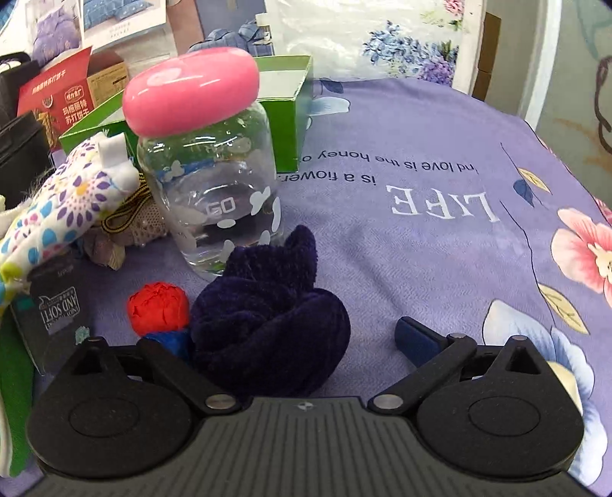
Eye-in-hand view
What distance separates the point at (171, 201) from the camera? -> The point at (171, 201) sits about 12.6 cm away.
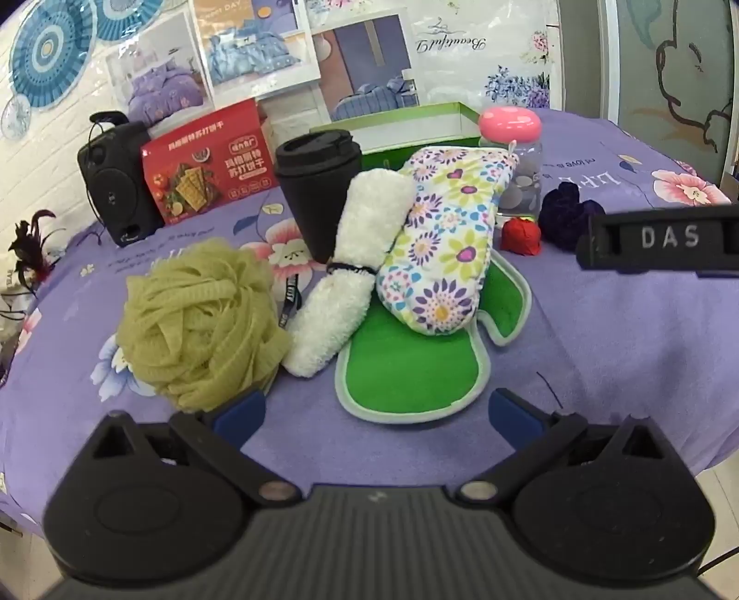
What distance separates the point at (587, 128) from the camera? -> The point at (587, 128) sits about 54.1 cm away.
